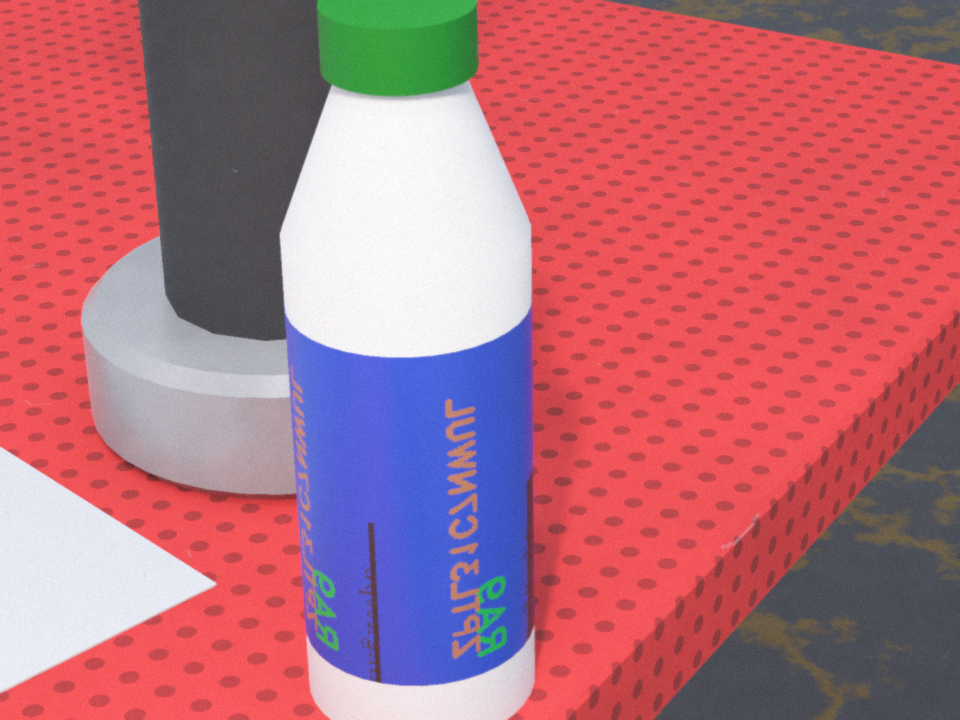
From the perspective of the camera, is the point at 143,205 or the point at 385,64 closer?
the point at 385,64

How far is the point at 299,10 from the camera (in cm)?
52.2

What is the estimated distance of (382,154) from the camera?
16.53 inches

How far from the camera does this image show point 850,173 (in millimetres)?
734

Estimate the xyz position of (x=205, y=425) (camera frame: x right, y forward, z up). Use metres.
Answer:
(-0.067, 0.549, -0.016)

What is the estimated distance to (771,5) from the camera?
3418mm

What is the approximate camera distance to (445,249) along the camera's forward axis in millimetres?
423

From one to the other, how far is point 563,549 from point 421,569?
9.2 centimetres

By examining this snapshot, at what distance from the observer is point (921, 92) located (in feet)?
2.61

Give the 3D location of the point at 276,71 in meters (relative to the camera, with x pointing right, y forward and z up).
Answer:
(-0.047, 0.528, 0.067)

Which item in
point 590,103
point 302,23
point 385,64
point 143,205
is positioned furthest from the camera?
point 590,103

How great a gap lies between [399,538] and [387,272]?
0.06 m

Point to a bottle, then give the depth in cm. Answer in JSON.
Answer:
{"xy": [411, 377], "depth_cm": 43.2}

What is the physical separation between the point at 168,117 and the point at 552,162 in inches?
8.84

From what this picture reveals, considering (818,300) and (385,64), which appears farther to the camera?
(818,300)

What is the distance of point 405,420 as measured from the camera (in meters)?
0.44

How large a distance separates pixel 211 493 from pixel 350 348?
14.2 cm

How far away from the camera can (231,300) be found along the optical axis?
0.56 meters
